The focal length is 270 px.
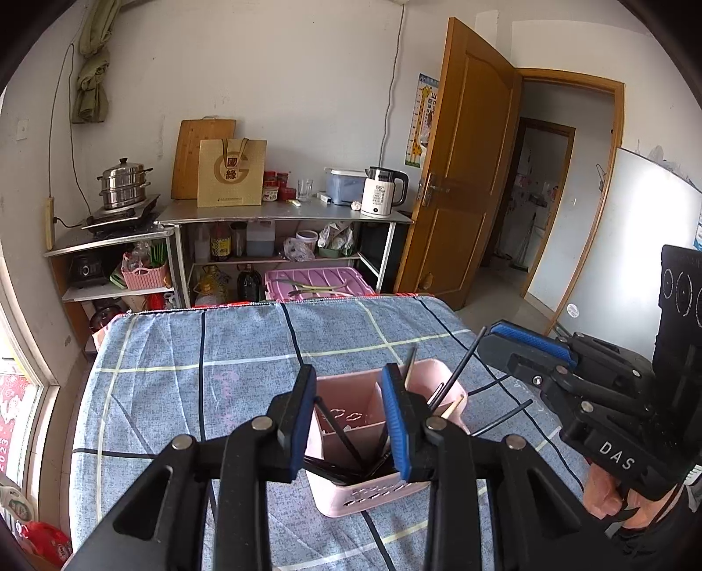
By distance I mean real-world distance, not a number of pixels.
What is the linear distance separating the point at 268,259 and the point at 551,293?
271.8cm

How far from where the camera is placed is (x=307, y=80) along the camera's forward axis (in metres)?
1.09

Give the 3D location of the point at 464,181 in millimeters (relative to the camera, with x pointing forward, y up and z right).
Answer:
(1337, 693, 678)

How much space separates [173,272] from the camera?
983mm

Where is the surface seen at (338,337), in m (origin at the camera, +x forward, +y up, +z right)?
(0.492, -0.063, -0.016)

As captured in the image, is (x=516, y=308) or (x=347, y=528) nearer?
(x=347, y=528)

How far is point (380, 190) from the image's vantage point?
1157mm

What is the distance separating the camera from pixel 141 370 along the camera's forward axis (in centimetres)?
33.0

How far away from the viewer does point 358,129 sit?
53.42 inches

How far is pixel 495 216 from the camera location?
166.3 centimetres

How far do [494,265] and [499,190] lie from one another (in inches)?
72.60

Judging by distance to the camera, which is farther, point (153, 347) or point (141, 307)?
point (141, 307)

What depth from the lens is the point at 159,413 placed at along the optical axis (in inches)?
11.11

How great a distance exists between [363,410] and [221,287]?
4.495ft

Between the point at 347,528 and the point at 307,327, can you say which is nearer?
the point at 347,528

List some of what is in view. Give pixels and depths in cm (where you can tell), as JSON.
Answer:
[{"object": "wooden door", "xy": [460, 175], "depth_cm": 129.5}, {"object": "blue checked tablecloth", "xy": [175, 351], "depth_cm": 38.2}, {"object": "white kettle", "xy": [384, 191], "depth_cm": 115.9}, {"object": "pink slotted utensil holder", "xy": [351, 496], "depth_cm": 19.9}, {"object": "metal shelf", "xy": [284, 215], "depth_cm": 107.1}, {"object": "steamer pot", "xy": [122, 185]}]

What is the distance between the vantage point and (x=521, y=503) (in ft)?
0.15

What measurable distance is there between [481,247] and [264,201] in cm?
149.2
